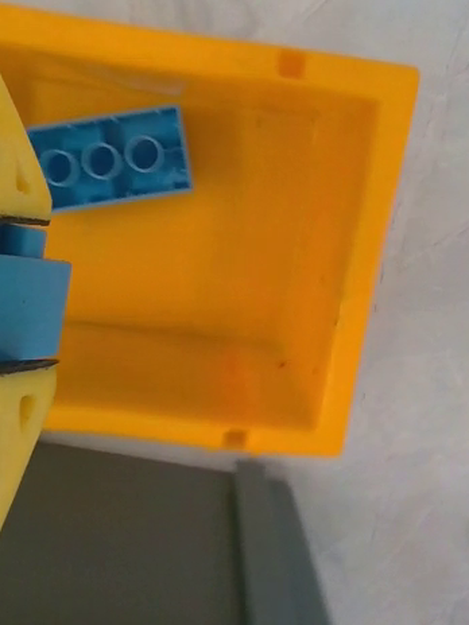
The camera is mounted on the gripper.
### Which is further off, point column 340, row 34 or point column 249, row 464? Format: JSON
{"answer": "point column 249, row 464"}

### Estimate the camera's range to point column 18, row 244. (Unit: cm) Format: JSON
{"answer_cm": 8.9}

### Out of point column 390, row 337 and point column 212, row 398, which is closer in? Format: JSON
{"answer": "point column 212, row 398"}

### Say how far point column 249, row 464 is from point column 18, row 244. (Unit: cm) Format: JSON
{"answer_cm": 19.4}

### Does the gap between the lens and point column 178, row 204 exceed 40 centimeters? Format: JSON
{"answer": false}

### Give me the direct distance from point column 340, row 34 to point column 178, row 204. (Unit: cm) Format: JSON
{"answer_cm": 9.3}

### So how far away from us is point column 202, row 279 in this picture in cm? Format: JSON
{"answer_cm": 22.8}

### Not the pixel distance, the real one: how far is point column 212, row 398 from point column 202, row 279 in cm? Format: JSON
{"answer_cm": 6.5}

